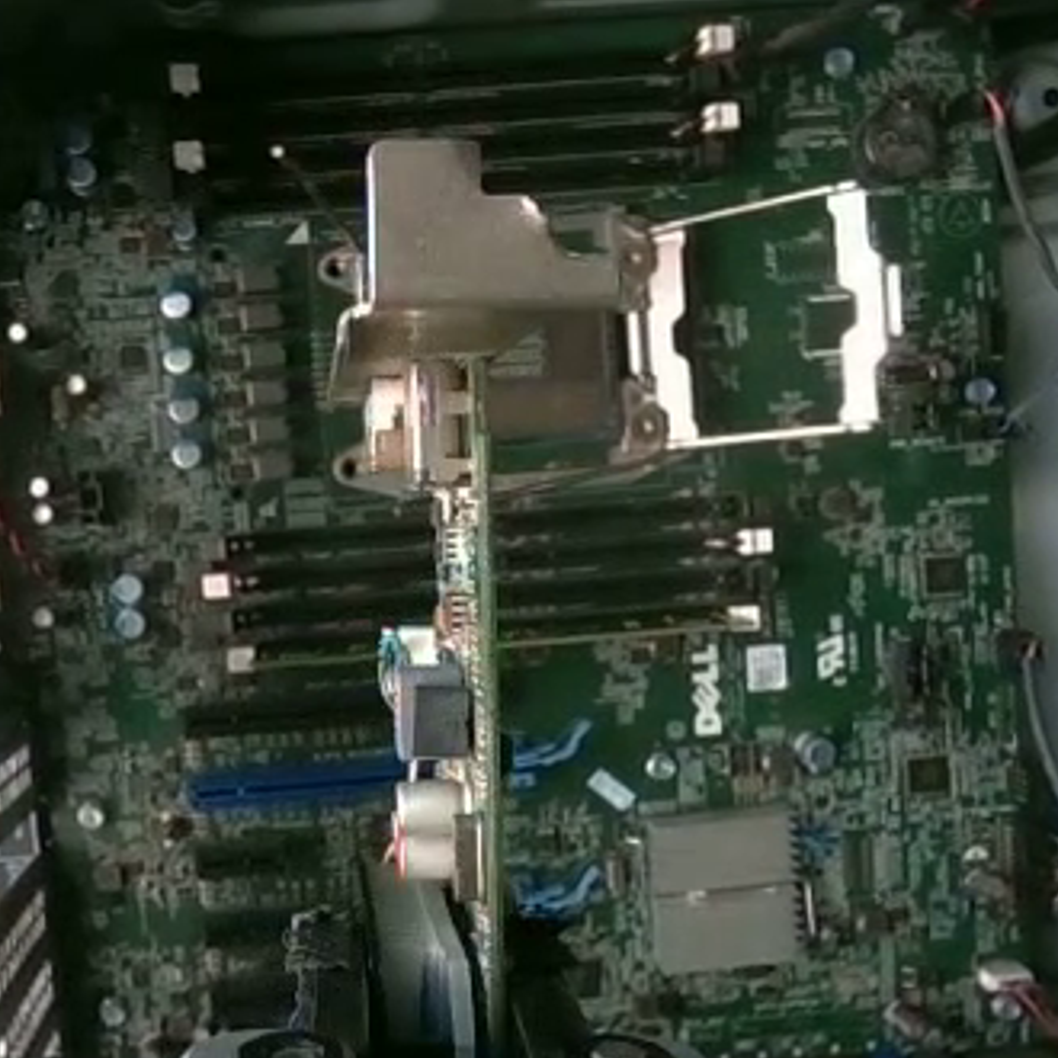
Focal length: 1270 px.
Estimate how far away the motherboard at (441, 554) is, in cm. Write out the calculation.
Real size ~ 28.7 cm
Endpoints: (10, 578), (1009, 524)
Size in the image = sqrt((1009 - 10)**2 + (578 - 524)**2) = 1000 px
Depth = focal length * real size / size in the image = 1270 * 28.7 / 1000 = 36.4 cm
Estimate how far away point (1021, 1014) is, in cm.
37.0
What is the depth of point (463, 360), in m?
0.142
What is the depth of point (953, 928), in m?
0.371
